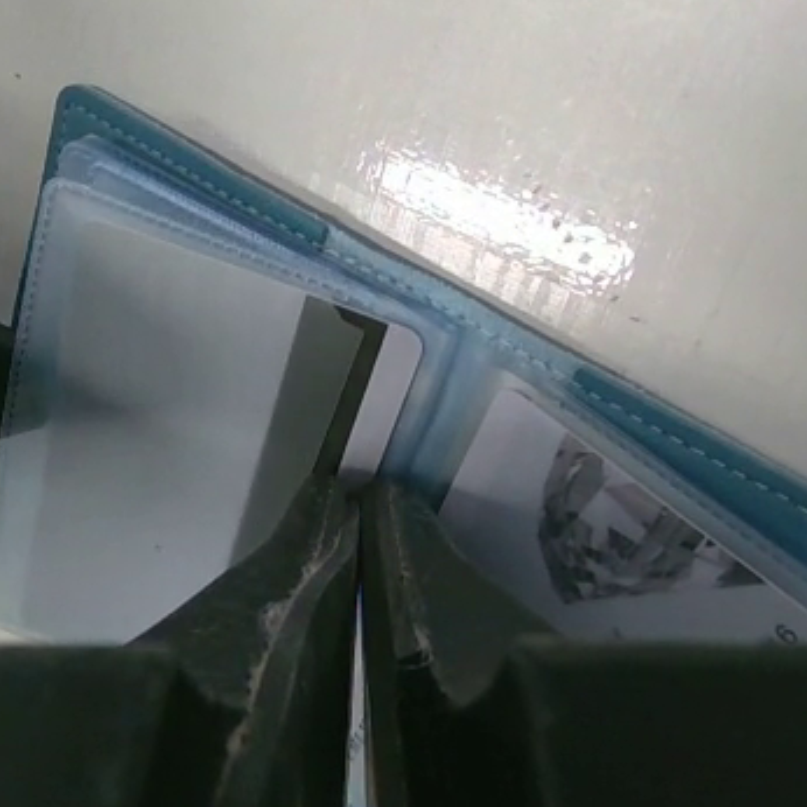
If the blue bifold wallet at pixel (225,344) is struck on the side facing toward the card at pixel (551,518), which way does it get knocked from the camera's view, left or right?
left
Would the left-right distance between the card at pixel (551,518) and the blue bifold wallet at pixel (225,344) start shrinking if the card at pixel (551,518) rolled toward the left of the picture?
yes
